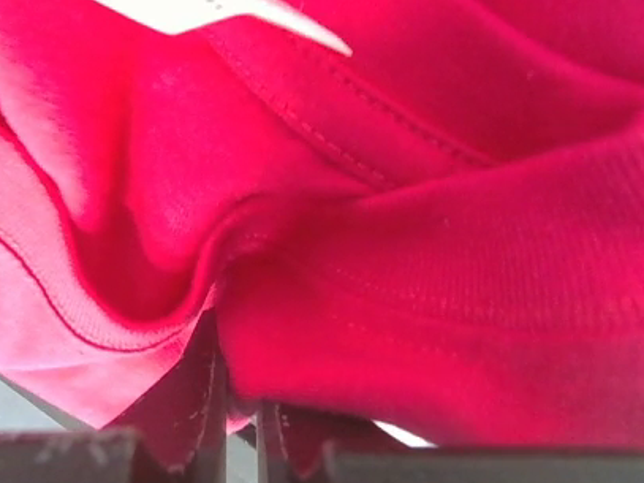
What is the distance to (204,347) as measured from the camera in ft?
0.369

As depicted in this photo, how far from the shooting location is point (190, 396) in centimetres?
9.0

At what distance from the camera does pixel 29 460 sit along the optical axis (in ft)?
0.106

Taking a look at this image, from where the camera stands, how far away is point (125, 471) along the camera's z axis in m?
0.036

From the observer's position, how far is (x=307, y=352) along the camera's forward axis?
10.1 cm

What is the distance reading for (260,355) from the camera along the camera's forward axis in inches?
4.07

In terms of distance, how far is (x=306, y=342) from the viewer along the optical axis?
0.337 feet
